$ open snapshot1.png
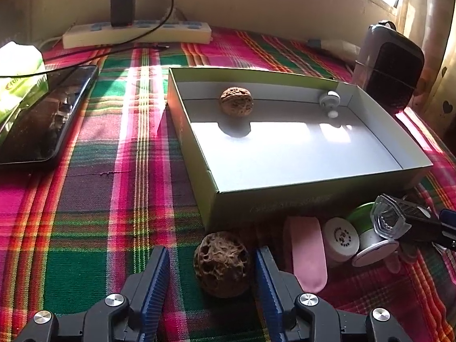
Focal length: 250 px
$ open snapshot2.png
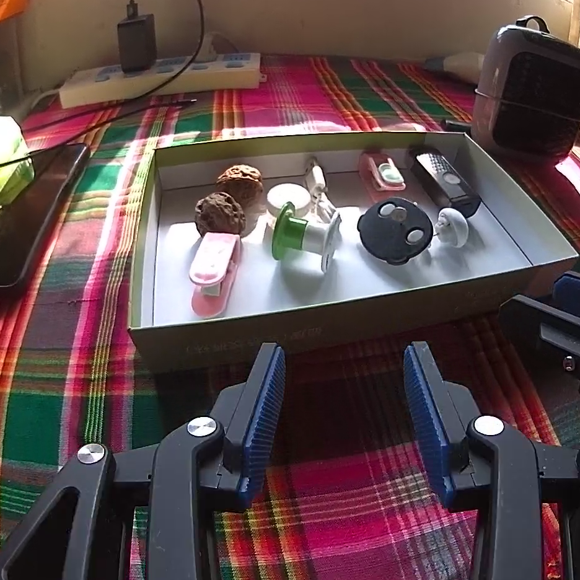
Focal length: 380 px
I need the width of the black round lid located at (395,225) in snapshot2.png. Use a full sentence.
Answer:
The physical width of the black round lid located at (395,225) in snapshot2.png comes out to 41 millimetres.
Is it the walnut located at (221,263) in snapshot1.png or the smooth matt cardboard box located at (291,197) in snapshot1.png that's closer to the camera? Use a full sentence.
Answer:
The walnut located at (221,263) in snapshot1.png and the smooth matt cardboard box located at (291,197) in snapshot1.png differ in depth, and the closer of them is the walnut.
